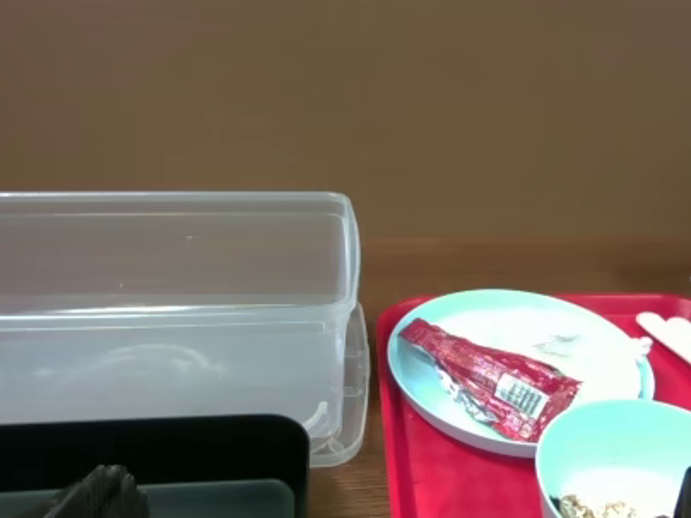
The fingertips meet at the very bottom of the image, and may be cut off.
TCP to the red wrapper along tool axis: 0.217 m
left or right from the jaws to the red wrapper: right
